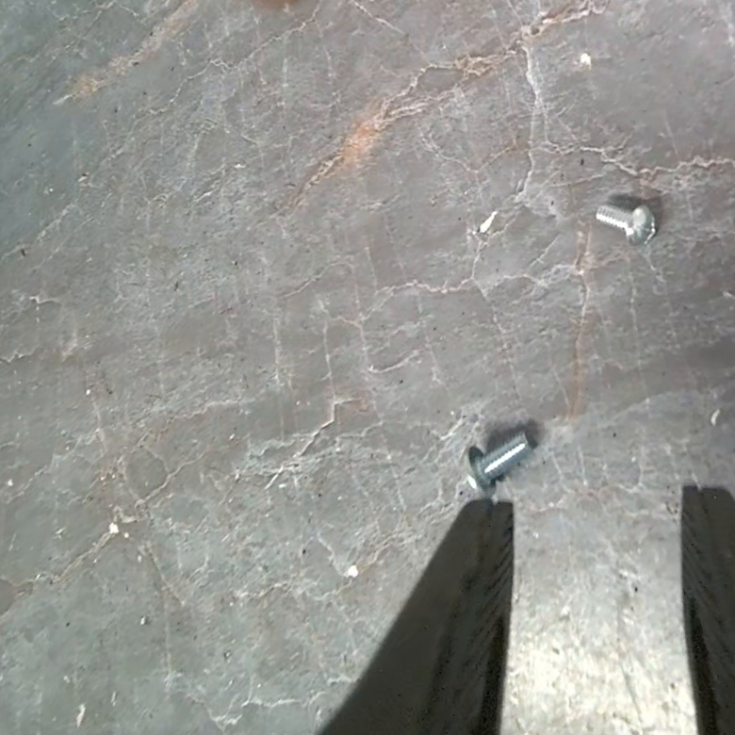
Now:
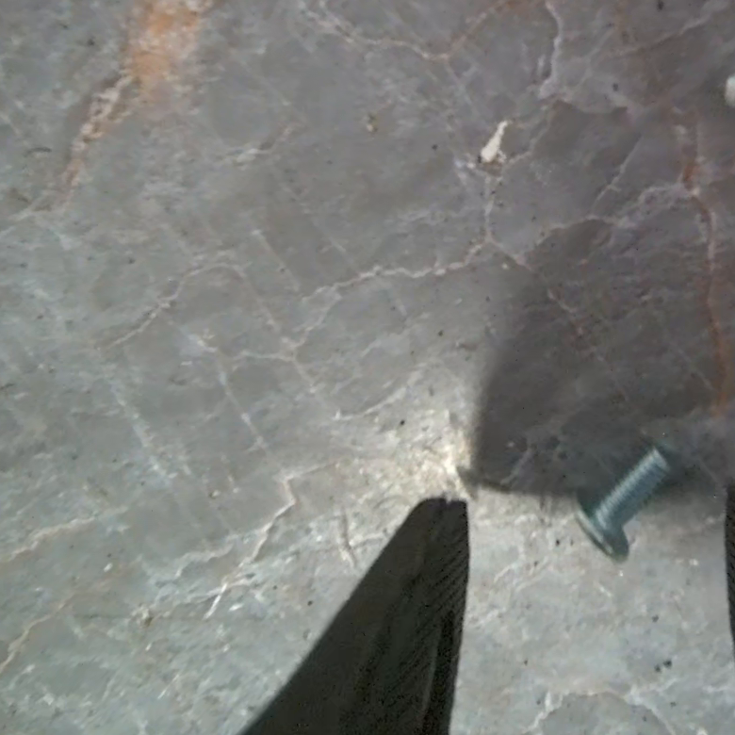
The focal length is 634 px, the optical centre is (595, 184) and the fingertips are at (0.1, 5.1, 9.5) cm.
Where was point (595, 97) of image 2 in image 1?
[541, 207]
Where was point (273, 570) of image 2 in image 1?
[308, 465]
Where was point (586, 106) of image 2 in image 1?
[536, 211]
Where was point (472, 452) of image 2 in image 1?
[431, 413]
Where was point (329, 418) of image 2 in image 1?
[366, 369]
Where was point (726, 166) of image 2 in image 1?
[600, 260]
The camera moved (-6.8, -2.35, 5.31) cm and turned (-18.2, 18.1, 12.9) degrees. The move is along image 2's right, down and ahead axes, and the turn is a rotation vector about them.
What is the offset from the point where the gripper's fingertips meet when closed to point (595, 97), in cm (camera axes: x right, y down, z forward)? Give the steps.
Match in image 1: (541, 207)
Lens distortion: small
Corrected for the turn = (541, 207) rotated by (18.2, -18.1, -12.9) degrees = (303, 32)
Parallax in x = 303 - 595 = -292 px
Pixels from centre = 303 - 595 = -292 px
Depth = (focal length × move right - pixels from centre × move ahead) / parallax = (634 × (-6.8) - (-292) × 5.31) / (-292) = (-4311.2 - (-1550.52)) / (-292) = -2760.68 / (-292) = 9.5 cm
Right of the camera = (x - centre x) × depth / focal length = (595 - 595) × 9.5 / 634 = 0.0 cm
Down from the camera = (y - centre y) × depth / focal length = (97 - 184) × 9.5 / 634 = -1.3 cm
From the fingertips = (right, down, depth) - fingertips = (0.0, -1.3, 9.5) - (0.1, 5.1, 9.5) = (-0.1, -6.4, 0.0) cm
Between the fingers? no
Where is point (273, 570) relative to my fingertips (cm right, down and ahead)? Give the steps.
Match in image 1: (308, 465)
Lens distortion: small
Corrected for the turn = (308, 465) rotated by (18.2, -18.1, -12.9) degrees = (130, 361)
Parallax in y = 361 - 570 = -209 px
Pixels from centre = 361 - 184 = 177 px
Depth = (focal length × move down - pixels from centre × move ahead) / parallax = (634 × (-2.35) - 177 × 5.31) / (-209) = (-1489.9 - 939.87) / (-209) = -2429.77 / (-209) = 11.6 cm
Right of the camera ≈ -5.9 cm
Down from the camera ≈ 6.6 cm
From the fingertips = (right, down, depth) - fingertips = (-5.9, 6.6, 11.6) - (0.1, 5.1, 9.5) = (-6.0, 1.5, 2.1) cm
Between the fingers? no
